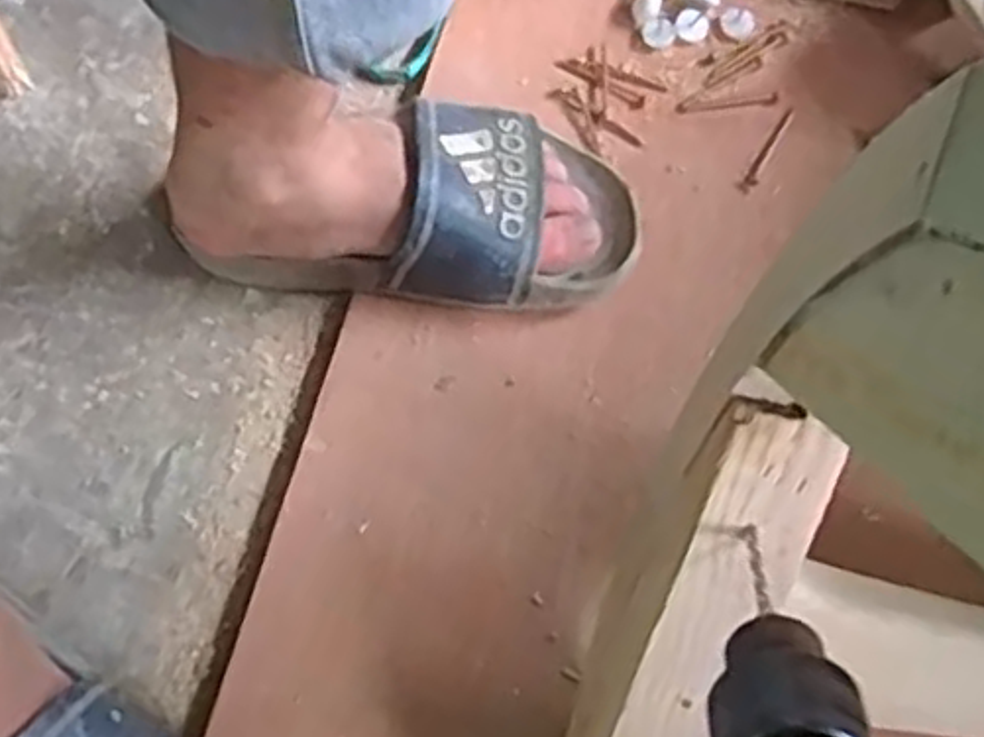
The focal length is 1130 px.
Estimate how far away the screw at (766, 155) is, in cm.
65.3
